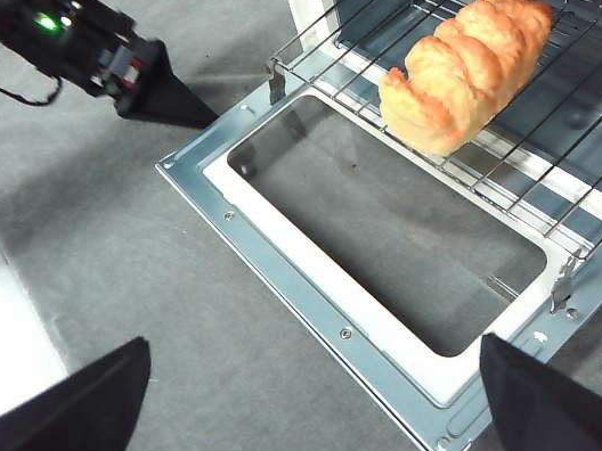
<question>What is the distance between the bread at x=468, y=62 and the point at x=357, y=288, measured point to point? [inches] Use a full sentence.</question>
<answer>Measured point to point, the bread at x=468, y=62 and the point at x=357, y=288 are 5.5 inches apart.</answer>
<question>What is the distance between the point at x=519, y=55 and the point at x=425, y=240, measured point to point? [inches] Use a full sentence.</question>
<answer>Measured point to point, the point at x=519, y=55 and the point at x=425, y=240 are 5.3 inches apart.</answer>
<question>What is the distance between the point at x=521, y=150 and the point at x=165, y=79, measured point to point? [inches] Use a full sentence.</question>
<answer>Measured point to point, the point at x=521, y=150 and the point at x=165, y=79 are 10.2 inches apart.</answer>
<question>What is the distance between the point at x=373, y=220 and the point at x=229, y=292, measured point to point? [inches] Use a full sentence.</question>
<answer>Measured point to point, the point at x=373, y=220 and the point at x=229, y=292 are 4.6 inches apart.</answer>
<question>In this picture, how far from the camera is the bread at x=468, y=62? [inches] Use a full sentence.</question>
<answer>The bread at x=468, y=62 has a depth from the camera of 10.6 inches.</answer>
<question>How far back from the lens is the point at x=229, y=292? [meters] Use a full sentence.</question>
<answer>The distance between the lens and the point at x=229, y=292 is 0.371 meters.</answer>
